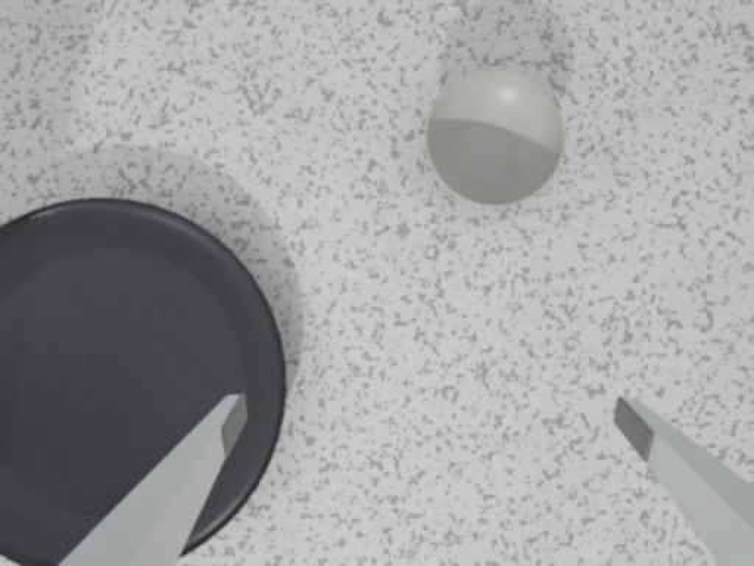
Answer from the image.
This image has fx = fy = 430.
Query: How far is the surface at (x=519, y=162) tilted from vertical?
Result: 58°.
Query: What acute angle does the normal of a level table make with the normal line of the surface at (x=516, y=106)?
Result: 42°.
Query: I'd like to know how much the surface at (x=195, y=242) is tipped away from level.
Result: 22°.
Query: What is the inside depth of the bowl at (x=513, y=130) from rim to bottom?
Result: 1.1 inches.
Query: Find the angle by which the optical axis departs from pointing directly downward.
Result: 2°.
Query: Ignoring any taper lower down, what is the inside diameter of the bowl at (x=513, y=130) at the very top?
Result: 3.6 inches.
